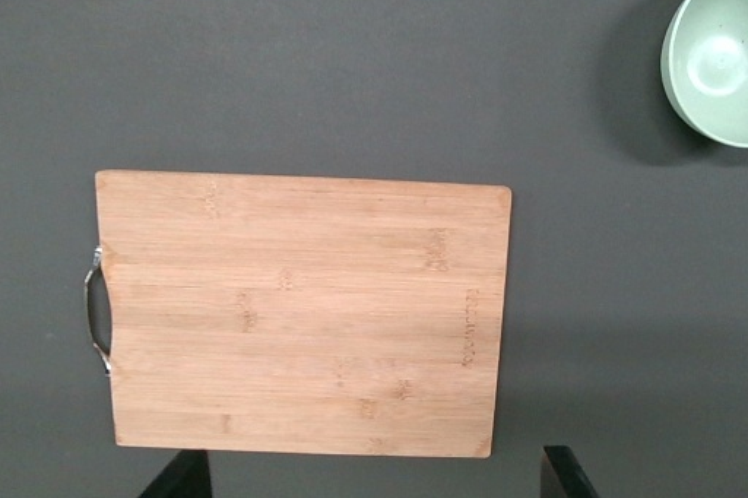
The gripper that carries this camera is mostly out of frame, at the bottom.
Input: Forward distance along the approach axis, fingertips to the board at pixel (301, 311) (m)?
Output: Something like 0.31 metres.
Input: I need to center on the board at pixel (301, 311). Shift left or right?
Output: I'd say left.
